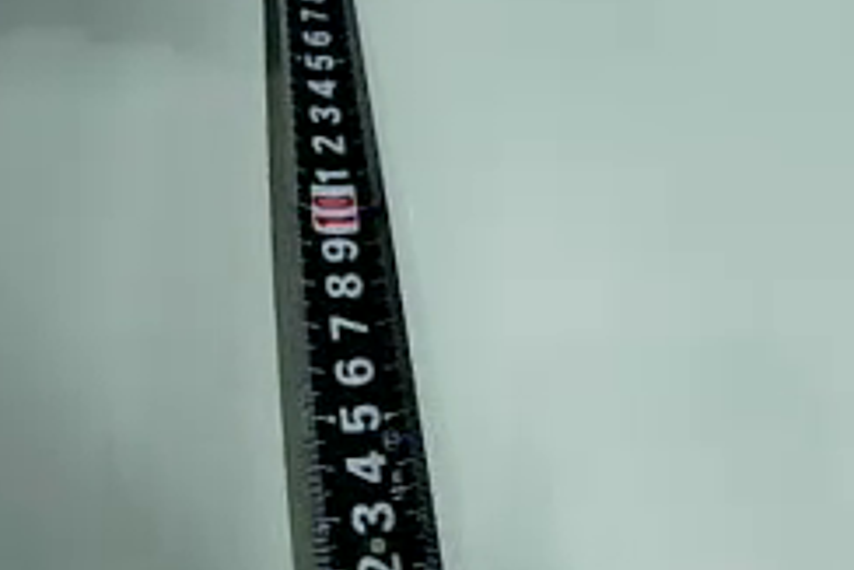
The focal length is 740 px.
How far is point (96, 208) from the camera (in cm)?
18.2
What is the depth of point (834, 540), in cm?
14.0
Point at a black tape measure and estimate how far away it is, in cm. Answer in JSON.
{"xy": [369, 550], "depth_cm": 13.0}
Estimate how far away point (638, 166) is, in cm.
18.9
